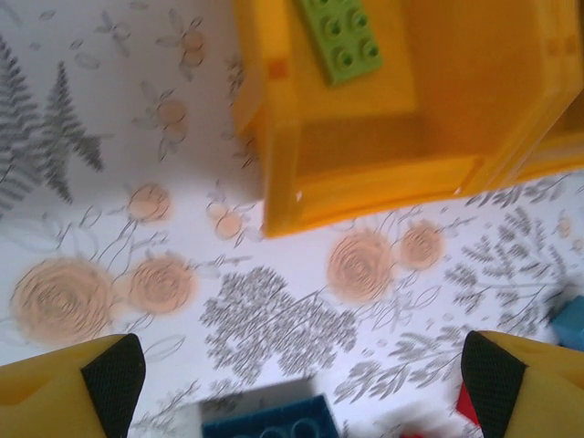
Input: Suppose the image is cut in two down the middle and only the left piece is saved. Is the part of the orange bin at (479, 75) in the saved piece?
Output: No.
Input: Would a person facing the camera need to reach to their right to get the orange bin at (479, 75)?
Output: No.
